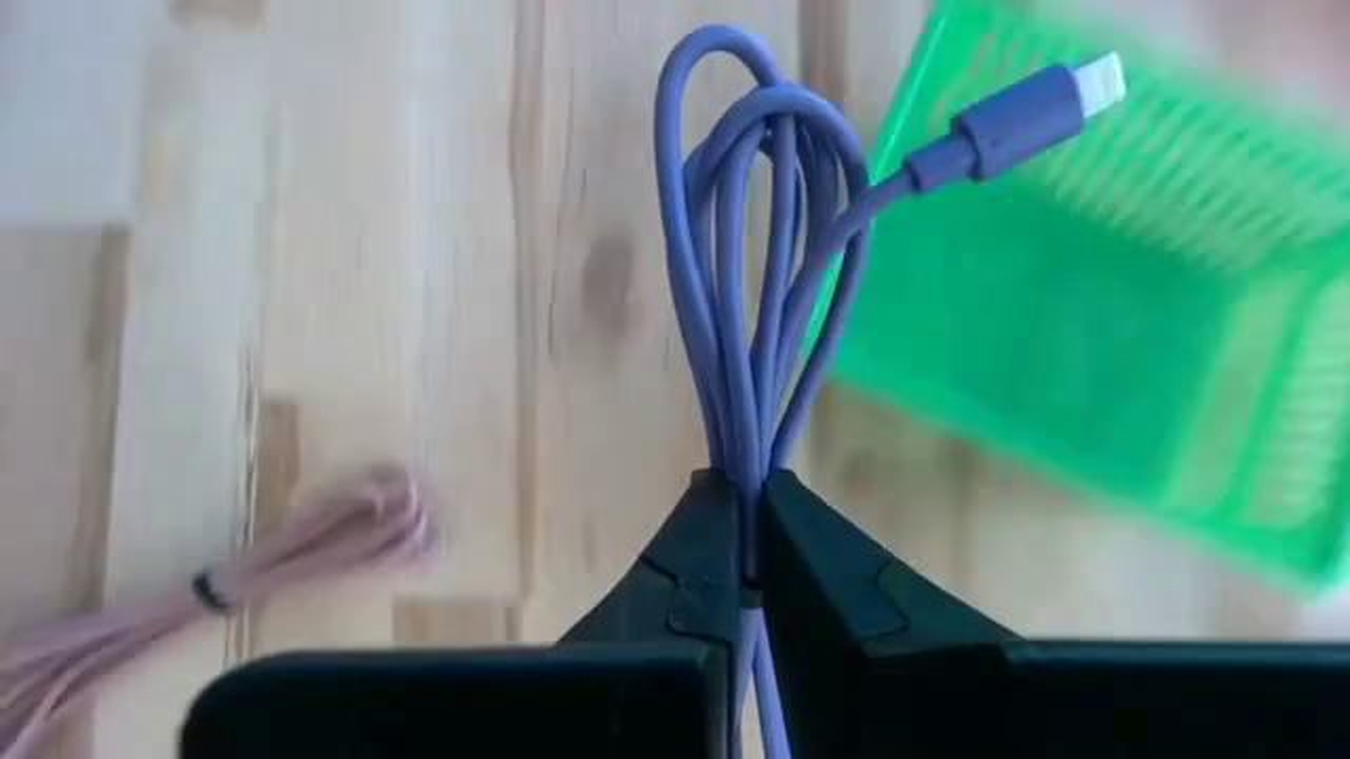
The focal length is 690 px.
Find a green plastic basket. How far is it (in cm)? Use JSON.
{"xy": [1100, 317], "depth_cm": 23.0}
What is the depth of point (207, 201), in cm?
22.0
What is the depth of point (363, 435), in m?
0.216
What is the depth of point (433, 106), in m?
0.228
